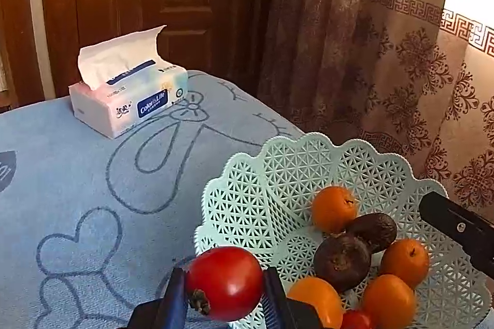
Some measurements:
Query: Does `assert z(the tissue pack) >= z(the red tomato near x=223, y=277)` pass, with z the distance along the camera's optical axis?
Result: yes
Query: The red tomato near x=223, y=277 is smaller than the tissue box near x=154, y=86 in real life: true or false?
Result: true
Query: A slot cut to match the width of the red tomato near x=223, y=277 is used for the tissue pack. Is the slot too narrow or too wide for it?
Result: too narrow
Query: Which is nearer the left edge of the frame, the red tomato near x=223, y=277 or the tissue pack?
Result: the tissue pack
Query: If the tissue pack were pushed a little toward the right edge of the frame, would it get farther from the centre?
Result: no
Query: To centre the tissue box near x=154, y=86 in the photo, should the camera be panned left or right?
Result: left
